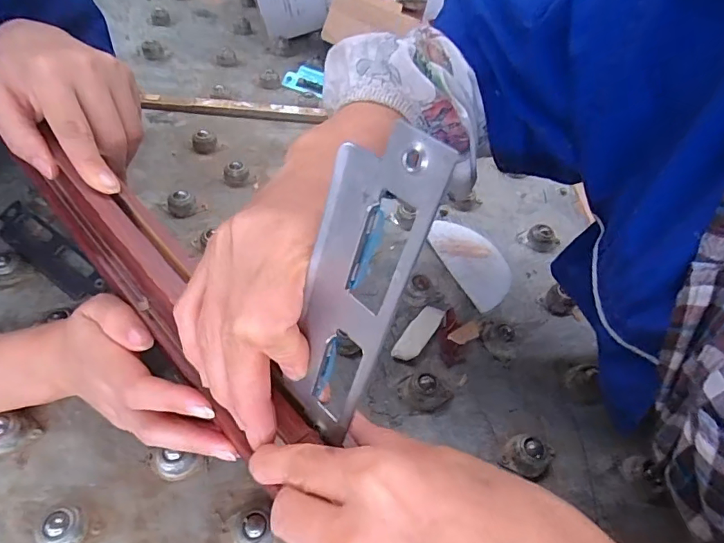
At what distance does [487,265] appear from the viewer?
1.493ft

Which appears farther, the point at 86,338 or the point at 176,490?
the point at 176,490

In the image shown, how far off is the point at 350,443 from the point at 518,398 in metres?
0.232

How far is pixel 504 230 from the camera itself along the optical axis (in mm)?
510

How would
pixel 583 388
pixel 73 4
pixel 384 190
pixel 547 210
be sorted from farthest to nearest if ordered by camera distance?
pixel 547 210 → pixel 73 4 → pixel 583 388 → pixel 384 190

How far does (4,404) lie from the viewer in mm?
314

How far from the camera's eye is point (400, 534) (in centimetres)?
13.5

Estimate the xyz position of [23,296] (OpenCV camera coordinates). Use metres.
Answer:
(-0.288, 0.021, 0.397)

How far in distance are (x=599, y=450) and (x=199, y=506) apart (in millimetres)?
298

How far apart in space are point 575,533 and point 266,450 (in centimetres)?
11.7

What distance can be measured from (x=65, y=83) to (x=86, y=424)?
23.0 cm

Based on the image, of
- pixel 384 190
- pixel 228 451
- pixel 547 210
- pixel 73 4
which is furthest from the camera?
pixel 547 210

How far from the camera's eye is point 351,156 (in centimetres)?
14.7

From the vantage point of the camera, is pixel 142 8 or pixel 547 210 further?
pixel 142 8

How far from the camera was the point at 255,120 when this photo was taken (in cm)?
58.5

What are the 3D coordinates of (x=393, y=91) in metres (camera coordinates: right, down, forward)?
(0.018, -0.104, 0.268)

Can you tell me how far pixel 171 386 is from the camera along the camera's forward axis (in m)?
0.256

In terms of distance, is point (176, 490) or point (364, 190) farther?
point (176, 490)

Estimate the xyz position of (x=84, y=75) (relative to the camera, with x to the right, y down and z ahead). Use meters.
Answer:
(-0.170, -0.120, 0.285)

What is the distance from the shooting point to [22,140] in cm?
28.2

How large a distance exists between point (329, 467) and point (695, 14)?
0.267 metres

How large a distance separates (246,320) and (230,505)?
0.208 meters

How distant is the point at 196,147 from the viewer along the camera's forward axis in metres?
0.539
